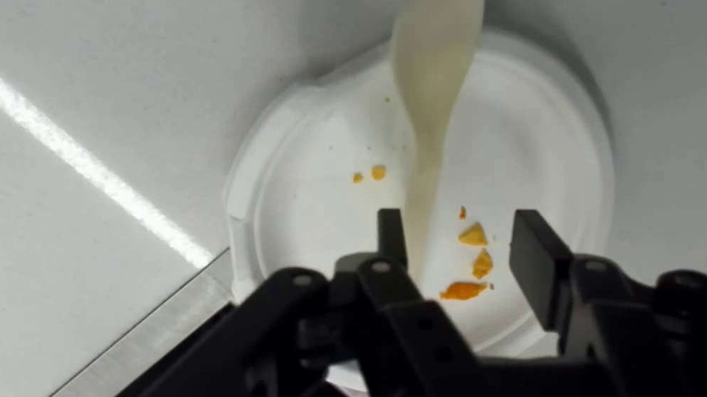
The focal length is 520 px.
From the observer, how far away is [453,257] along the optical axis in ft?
0.705

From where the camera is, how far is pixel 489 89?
7.40 inches

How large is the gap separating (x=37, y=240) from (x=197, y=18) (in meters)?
0.096

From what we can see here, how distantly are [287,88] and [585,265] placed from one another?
0.108 m

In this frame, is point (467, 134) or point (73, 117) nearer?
point (73, 117)

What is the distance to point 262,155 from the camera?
0.556 ft

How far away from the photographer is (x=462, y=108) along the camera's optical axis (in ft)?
0.624

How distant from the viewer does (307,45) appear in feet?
0.564

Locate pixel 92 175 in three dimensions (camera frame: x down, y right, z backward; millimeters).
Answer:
(-8, -88, -178)

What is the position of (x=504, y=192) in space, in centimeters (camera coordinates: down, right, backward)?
(-0.2, 6.1, -20.7)

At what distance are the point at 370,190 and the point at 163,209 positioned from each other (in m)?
0.075

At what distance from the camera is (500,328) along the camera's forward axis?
0.222 m

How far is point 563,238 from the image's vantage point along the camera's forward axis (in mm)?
216

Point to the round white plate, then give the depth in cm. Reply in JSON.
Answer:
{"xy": [589, 166], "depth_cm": 20.3}

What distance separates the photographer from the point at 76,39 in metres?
0.159

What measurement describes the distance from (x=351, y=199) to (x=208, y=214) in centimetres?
5.2

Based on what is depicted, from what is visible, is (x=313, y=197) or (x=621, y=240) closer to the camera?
(x=313, y=197)

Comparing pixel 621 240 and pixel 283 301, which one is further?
pixel 621 240
